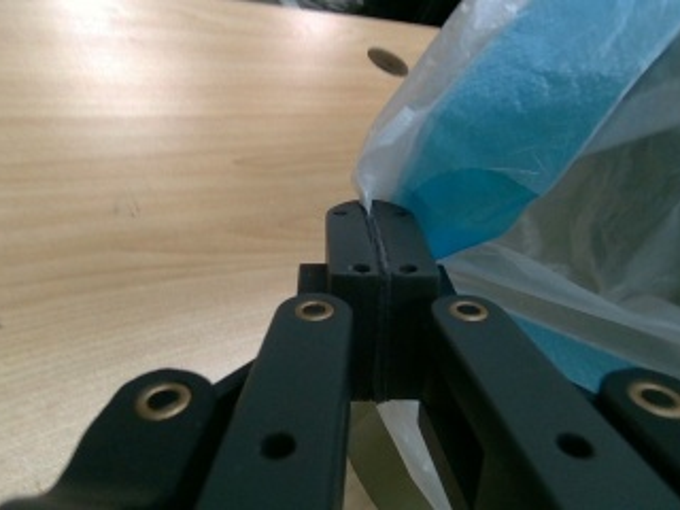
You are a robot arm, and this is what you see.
* **the spot at pixel [487, 202] camera range:** 0.111 metres
* **depth to the spot at pixel [281, 379]:** 0.062 metres
* **depth diff the spot at pixel [15, 468] - the spot at pixel [468, 409]:** 0.100 metres
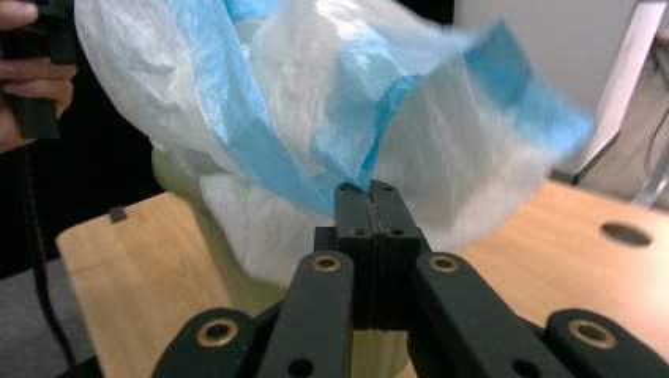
* **the spot at pixel [526, 273] camera range:** 0.368 metres
* **depth to the spot at pixel [453, 287]:** 0.063 metres
* **depth diff the spot at pixel [85, 257] - the spot at pixel [414, 268]:** 0.358 metres
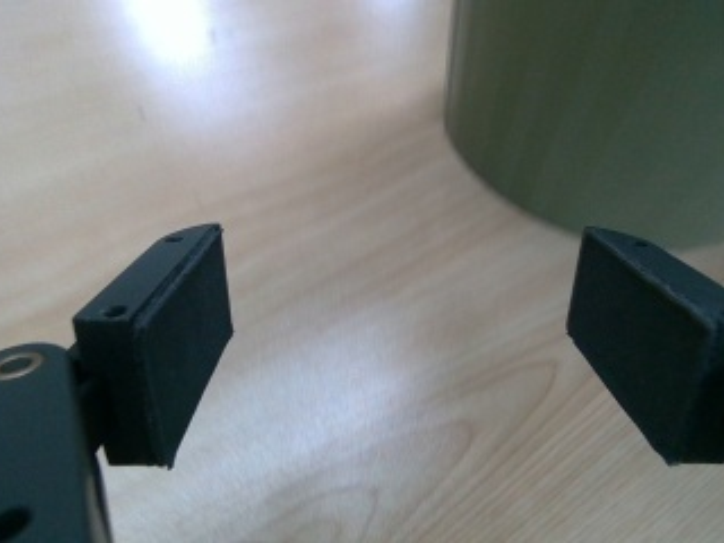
* **the spot at pixel [677, 403] camera range:** 0.077 metres
* **depth to the spot at pixel [161, 62]:** 0.274 metres
* **depth diff the spot at pixel [279, 426] - the spot at pixel [173, 290]:** 0.077 metres
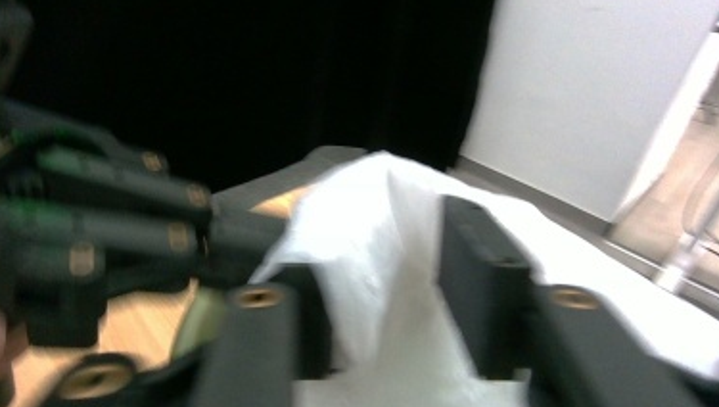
* **the spot at pixel [309, 104] camera range:** 1.586 metres
* **depth to the spot at pixel [198, 35]:** 1.165 metres
* **depth diff the spot at pixel [357, 129] - the spot at pixel [277, 56]:** 0.383 metres
